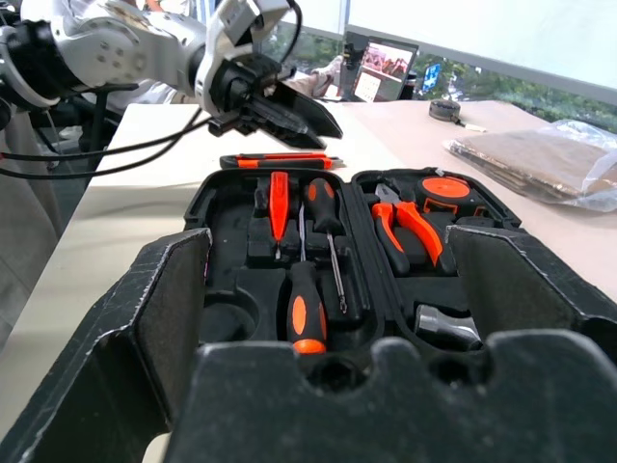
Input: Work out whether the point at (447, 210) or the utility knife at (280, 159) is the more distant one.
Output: utility knife at (280, 159)
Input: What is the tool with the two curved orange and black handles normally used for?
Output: Gripping, bending or cutting things
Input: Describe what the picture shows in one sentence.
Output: An open black case of orange and black hand tools sits on a pale table, with black gripper jaws in the foreground, a white and black robot arm at the upper left and a laptop in the background.
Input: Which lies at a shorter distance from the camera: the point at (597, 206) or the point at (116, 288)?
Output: point at (116, 288)
